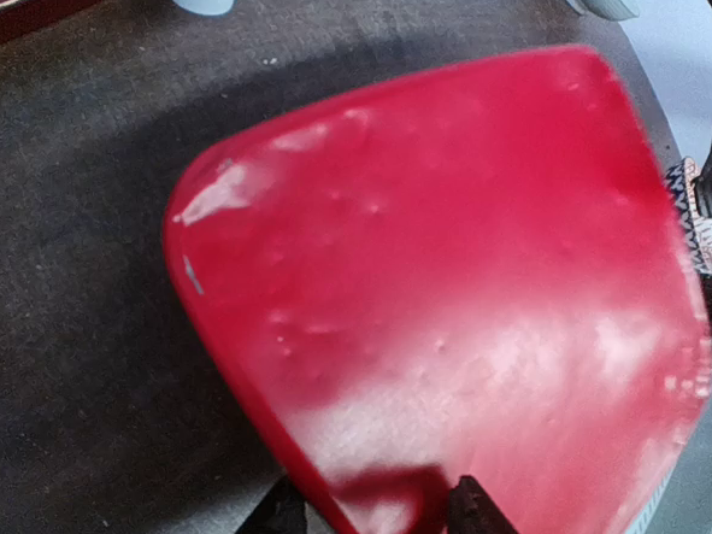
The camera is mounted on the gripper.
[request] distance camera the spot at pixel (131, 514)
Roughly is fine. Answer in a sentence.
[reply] From where the picture was taken, the spot at pixel (131, 514) is about 10 cm away.
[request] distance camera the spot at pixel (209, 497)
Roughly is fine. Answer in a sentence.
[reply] From where the picture was taken, the spot at pixel (209, 497) is about 12 cm away.
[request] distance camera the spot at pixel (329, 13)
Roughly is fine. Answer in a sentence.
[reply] From where the picture was taken, the spot at pixel (329, 13) is about 17 cm away.
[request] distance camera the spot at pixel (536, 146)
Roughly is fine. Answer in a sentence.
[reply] From where the picture was taken, the spot at pixel (536, 146) is about 12 cm away.
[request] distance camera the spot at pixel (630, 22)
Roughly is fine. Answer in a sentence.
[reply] From where the picture was taken, the spot at pixel (630, 22) is about 44 cm away.
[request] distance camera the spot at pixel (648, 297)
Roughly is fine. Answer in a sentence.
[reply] From where the picture was taken, the spot at pixel (648, 297) is about 13 cm away.
